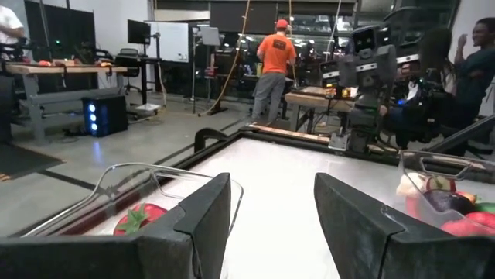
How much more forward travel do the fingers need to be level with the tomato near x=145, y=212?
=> 5.9 inches
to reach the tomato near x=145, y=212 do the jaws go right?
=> no
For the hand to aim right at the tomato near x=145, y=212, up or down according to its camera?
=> down
